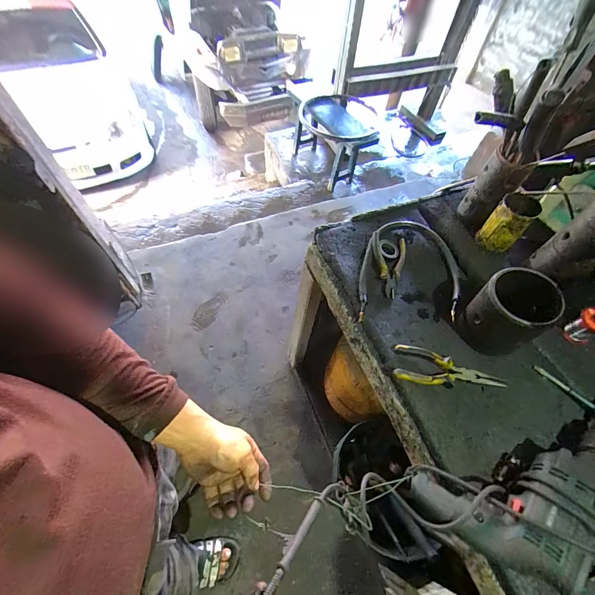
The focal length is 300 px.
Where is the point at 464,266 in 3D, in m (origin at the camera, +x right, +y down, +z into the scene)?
(0.382, -0.070, 0.693)

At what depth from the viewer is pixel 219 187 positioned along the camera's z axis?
2583 mm

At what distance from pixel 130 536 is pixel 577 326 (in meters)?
0.736

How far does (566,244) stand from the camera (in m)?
0.543

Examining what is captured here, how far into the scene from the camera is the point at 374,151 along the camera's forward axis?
2247 millimetres

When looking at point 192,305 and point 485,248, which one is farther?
point 192,305

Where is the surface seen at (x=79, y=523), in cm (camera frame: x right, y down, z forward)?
(-16.1, 16.7, 22.3)

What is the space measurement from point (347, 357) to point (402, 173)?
1657mm

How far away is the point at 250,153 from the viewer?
260.6cm

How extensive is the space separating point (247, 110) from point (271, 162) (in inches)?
19.48

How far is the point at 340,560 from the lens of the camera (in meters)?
0.988

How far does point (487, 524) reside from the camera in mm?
395

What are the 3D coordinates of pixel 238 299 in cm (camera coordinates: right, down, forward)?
(-27.4, 0.9, 141.0)

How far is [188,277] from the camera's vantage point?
147.6cm

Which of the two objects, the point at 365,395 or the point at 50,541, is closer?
the point at 50,541

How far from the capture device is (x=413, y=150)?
2257 mm

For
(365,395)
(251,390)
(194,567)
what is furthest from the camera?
(251,390)

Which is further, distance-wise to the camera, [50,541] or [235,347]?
[235,347]

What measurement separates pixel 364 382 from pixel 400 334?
296mm

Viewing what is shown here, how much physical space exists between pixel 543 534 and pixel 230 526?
3.129 ft

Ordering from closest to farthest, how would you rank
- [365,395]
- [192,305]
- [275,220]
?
1. [365,395]
2. [192,305]
3. [275,220]

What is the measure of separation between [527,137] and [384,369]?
458 millimetres

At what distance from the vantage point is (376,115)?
1.985 meters
